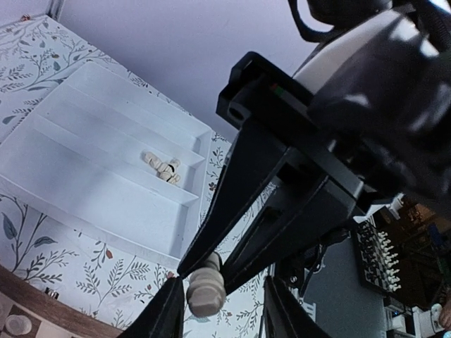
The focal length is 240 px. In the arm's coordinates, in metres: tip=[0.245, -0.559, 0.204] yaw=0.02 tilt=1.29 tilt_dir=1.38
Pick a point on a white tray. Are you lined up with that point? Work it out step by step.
White tray: pixel (72, 163)
Going straight down, the gripper lands at: (224, 287)
Gap right in the image ≈ -0.110 m
Gap up in the image ≈ 0.166 m
Image right, in the arm's axes = (cos(yaw), sin(yaw)) = (cos(0.02), sin(0.02)) = (1.000, 0.020)
Image up, in the arm's axes = (-sin(yaw), cos(yaw)) = (-0.020, 1.000)
Move = gap right × image right + gap up × image up = -0.110 × (1.000, 0.020) + 0.166 × (-0.020, 1.000) = (-0.113, 0.164) m
Goal = tip + move = (0.245, -0.559) + (-0.113, 0.164) = (0.132, -0.395) m
Length of the move = √((-0.113)² + 0.164²) = 0.199 m
Lined up (within 0.02 m)? 0.199 ≥ 0.02, so no
